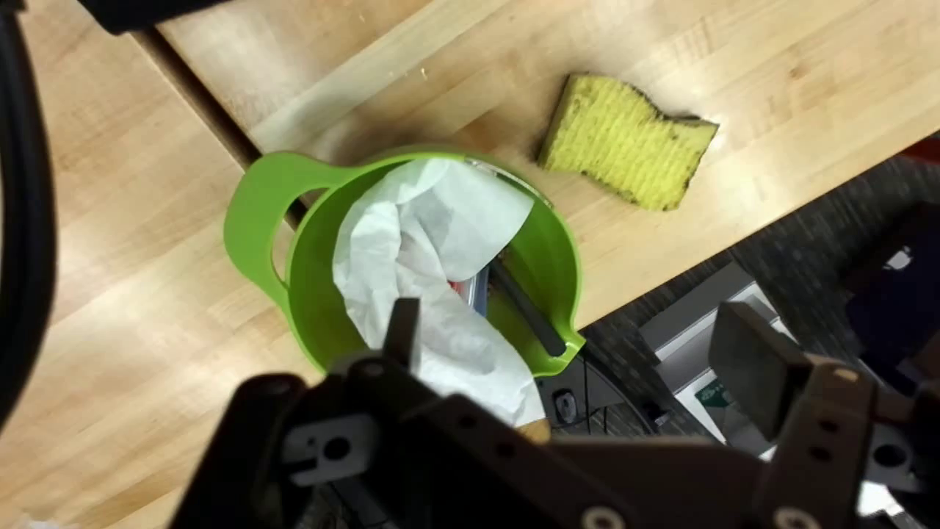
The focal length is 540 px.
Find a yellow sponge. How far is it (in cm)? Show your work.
Location: (631, 143)
Edge pixels: (554, 113), (695, 170)
Size in the image = √((695 − 554)² + (170 − 113)²) = 152 px
True size ≈ 11.3 cm
Depth = focal length × true size / size in the image = 540 × 11.3 / 152 = 40.1 cm
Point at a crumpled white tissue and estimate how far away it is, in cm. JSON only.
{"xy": [432, 234], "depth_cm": 35.3}
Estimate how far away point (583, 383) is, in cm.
143.0
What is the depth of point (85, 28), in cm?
33.5
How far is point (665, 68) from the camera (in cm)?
38.6
